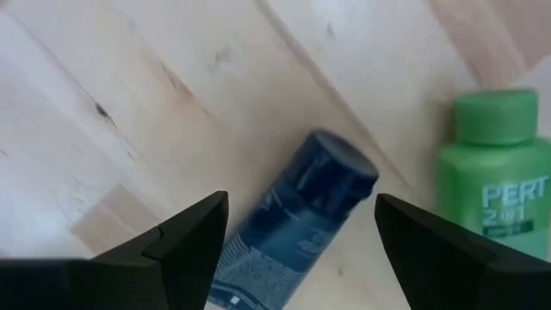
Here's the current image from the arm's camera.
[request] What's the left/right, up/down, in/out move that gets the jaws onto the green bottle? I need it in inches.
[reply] Right 2.4 inches; up 0.8 inches; back 0.5 inches.
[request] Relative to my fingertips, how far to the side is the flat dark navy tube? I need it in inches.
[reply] Left 0.2 inches.
